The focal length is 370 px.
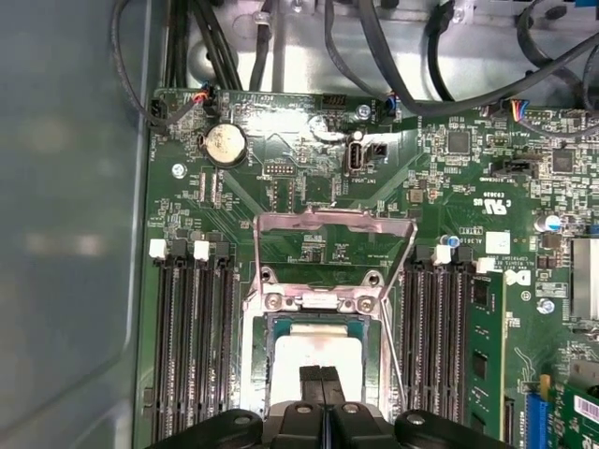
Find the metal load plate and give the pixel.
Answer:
[335, 224]

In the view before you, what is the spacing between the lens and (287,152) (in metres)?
0.194

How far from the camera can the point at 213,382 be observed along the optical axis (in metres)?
0.185

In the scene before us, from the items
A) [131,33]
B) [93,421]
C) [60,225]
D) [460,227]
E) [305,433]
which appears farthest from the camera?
[460,227]

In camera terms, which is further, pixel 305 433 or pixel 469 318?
pixel 469 318

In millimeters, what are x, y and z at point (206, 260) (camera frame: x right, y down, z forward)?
(-43, 15, 177)

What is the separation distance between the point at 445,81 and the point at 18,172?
0.680 feet

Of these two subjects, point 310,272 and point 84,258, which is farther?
point 310,272

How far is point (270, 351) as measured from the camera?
0.604 ft

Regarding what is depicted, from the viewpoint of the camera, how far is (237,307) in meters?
0.187

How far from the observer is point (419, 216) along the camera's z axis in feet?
0.638

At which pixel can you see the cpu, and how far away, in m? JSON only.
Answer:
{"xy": [314, 342], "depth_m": 0.181}

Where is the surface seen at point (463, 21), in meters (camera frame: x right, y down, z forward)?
(0.097, -0.120, 0.214)

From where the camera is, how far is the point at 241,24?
214 millimetres

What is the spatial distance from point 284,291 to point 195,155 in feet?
0.273

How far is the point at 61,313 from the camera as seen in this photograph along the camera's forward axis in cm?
12.6

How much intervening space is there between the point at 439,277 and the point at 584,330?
8.5cm

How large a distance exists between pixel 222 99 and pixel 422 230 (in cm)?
12.5

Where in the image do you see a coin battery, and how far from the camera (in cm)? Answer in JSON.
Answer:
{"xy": [225, 146], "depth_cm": 18.7}

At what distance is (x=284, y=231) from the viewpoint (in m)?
0.191

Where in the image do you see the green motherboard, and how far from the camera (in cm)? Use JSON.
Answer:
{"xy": [450, 216], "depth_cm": 19.5}
